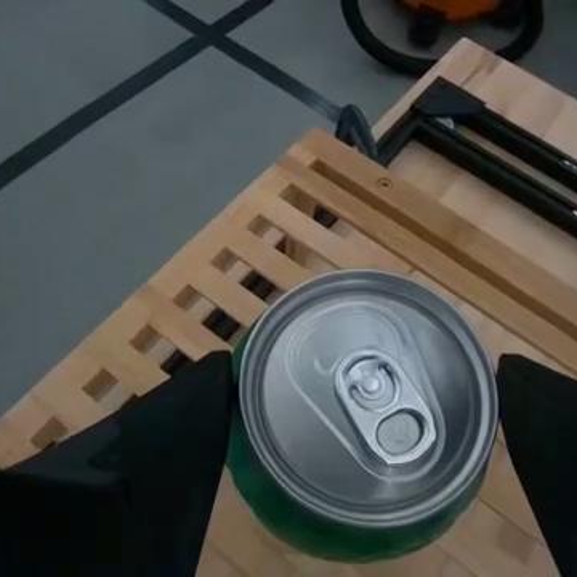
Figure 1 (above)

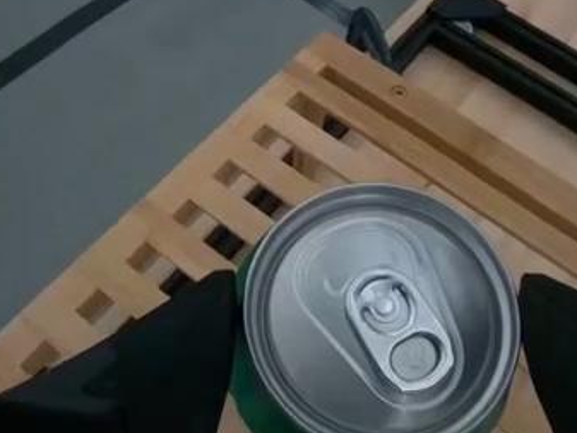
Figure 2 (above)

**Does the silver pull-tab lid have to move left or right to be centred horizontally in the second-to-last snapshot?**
left

